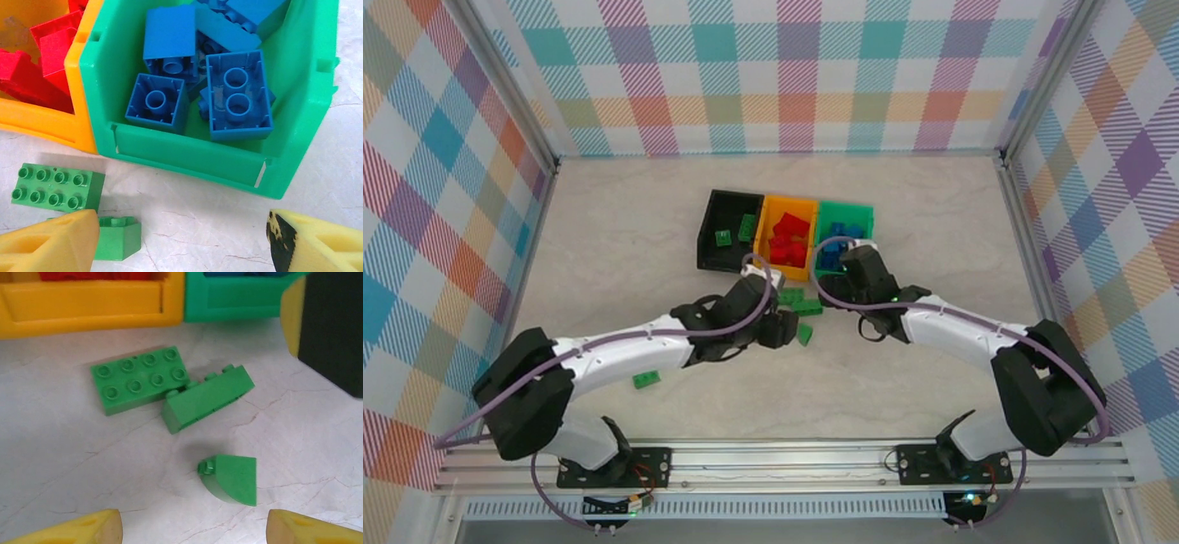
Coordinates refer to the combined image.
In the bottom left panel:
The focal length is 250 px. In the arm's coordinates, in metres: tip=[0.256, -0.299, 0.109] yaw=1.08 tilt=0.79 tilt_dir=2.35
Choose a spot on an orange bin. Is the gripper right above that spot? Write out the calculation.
Orange bin: pixel (86, 304)
Going straight down, the gripper lands at: (157, 514)
Error right in the picture ≈ -0.054 m
Error up in the picture ≈ 0.125 m
Picture right, in the arm's axes = (cos(yaw), sin(yaw)) = (cos(1.08), sin(1.08)) = (0.471, 0.882)
Picture up, in the arm's axes = (-sin(yaw), cos(yaw)) = (-0.882, 0.471)
Move = error right * picture right + error up * picture up = -0.054 * (0.471, 0.882) + 0.125 * (-0.882, 0.471) = (-0.136, 0.011) m
New position = tip + move = (0.256, -0.299) + (-0.136, 0.011) = (0.120, -0.288) m
Distance to move = sqrt((-0.136)^2 + 0.011^2) = 0.136 m
Lined up (within 0.02 m)? 0.136 >= 0.02, so no
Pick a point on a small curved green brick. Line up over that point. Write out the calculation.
Small curved green brick: pixel (232, 479)
Going straight down, the gripper lands at: (157, 514)
Error right in the picture ≈ 0.042 m
Error up in the picture ≈ 0.021 m
Picture right, in the arm's axes = (cos(yaw), sin(yaw)) = (cos(1.08), sin(1.08)) = (0.471, 0.882)
Picture up, in the arm's axes = (-sin(yaw), cos(yaw)) = (-0.882, 0.471)
Move = error right * picture right + error up * picture up = 0.042 * (0.471, 0.882) + 0.021 * (-0.882, 0.471) = (0.001, 0.047) m
New position = tip + move = (0.256, -0.299) + (0.001, 0.047) = (0.257, -0.252) m
Distance to move = sqrt(0.001^2 + 0.047^2) = 0.047 m
Already lined up (within 0.02 m)? 0.047 >= 0.02, so no
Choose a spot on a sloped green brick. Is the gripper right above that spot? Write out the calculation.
Sloped green brick: pixel (208, 398)
Going straight down, the gripper lands at: (157, 514)
Error right in the picture ≈ 0.026 m
Error up in the picture ≈ 0.074 m
Picture right, in the arm's axes = (cos(yaw), sin(yaw)) = (cos(1.08), sin(1.08)) = (0.471, 0.882)
Picture up, in the arm's axes = (-sin(yaw), cos(yaw)) = (-0.882, 0.471)
Move = error right * picture right + error up * picture up = 0.026 * (0.471, 0.882) + 0.074 * (-0.882, 0.471) = (-0.053, 0.058) m
New position = tip + move = (0.256, -0.299) + (-0.053, 0.058) = (0.203, -0.241) m
Distance to move = sqrt((-0.053)^2 + 0.058^2) = 0.079 m
Lined up (within 0.02 m)? 0.079 >= 0.02, so no
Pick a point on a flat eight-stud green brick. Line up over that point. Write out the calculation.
Flat eight-stud green brick: pixel (139, 380)
Going straight down, the gripper lands at: (157, 514)
Error right in the picture ≈ -0.018 m
Error up in the picture ≈ 0.088 m
Picture right, in the arm's axes = (cos(yaw), sin(yaw)) = (cos(1.08), sin(1.08)) = (0.471, 0.882)
Picture up, in the arm's axes = (-sin(yaw), cos(yaw)) = (-0.882, 0.471)
Move = error right * picture right + error up * picture up = -0.018 * (0.471, 0.882) + 0.088 * (-0.882, 0.471) = (-0.086, 0.026) m
New position = tip + move = (0.256, -0.299) + (-0.086, 0.026) = (0.170, -0.273) m
Distance to move = sqrt((-0.086)^2 + 0.026^2) = 0.090 m
Already lined up (within 0.02 m)? 0.090 >= 0.02, so no
